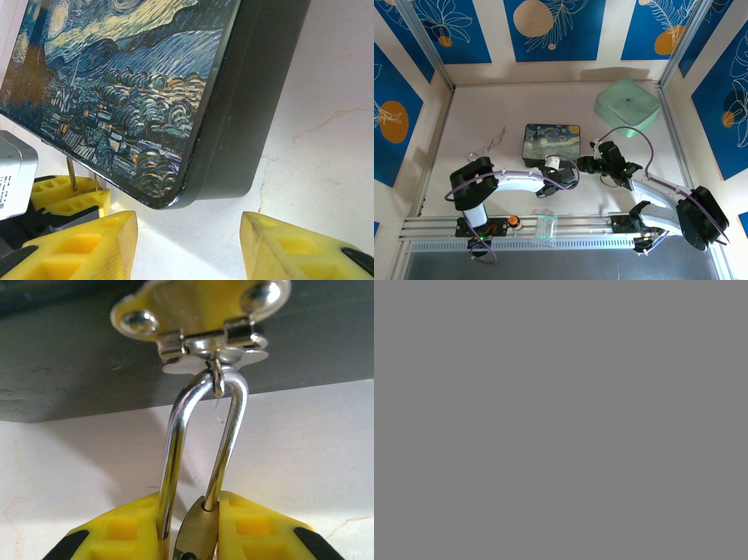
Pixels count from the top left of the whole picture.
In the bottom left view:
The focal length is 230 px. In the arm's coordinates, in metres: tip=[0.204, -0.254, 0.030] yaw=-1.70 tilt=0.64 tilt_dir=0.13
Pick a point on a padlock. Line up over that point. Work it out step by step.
Padlock: pixel (196, 538)
Where the gripper would land: (191, 503)
Offset right in the image ≈ 0.004 m
Offset up in the image ≈ -0.008 m
Image right, in the arm's axes = (cos(yaw), sin(yaw)) = (cos(-1.70), sin(-1.70)) = (-0.129, -0.992)
Image up, in the arm's axes = (-sin(yaw), cos(yaw)) = (0.992, -0.129)
Move = offset right · image right + offset up · image up = 0.004 · (-0.129, -0.992) + (-0.008) · (0.992, -0.129) = (-0.008, -0.003) m
Target = tip + move = (0.204, -0.254) + (-0.008, -0.003) = (0.196, -0.257) m
Distance to move = √((-0.008)² + (-0.003)²) = 0.009 m
Lined up already (within 0.02 m)? 0.009 < 0.02, so yes
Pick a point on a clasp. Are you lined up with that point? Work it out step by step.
Clasp: pixel (205, 321)
Where the gripper would land: (191, 503)
Offset right in the image ≈ 0.013 m
Offset up in the image ≈ 0.044 m
Image right, in the arm's axes = (cos(yaw), sin(yaw)) = (cos(-1.70), sin(-1.70)) = (-0.129, -0.992)
Image up, in the arm's axes = (-sin(yaw), cos(yaw)) = (0.992, -0.129)
Move = offset right · image right + offset up · image up = 0.013 · (-0.129, -0.992) + 0.044 · (0.992, -0.129) = (0.042, -0.019) m
Target = tip + move = (0.204, -0.254) + (0.042, -0.019) = (0.246, -0.273) m
Distance to move = √(0.042² + (-0.019)²) = 0.046 m
Lined up (within 0.02 m)? 0.046 ≥ 0.02, so no
